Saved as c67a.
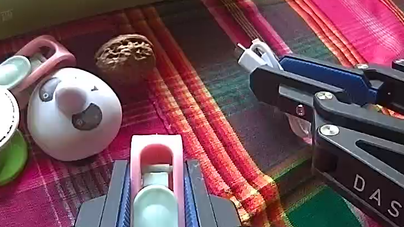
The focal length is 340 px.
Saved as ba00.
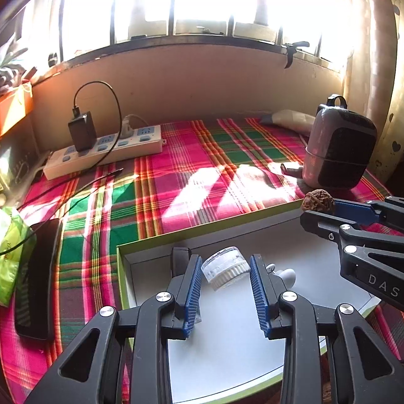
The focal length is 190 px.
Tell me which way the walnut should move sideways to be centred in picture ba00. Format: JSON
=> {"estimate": "left"}
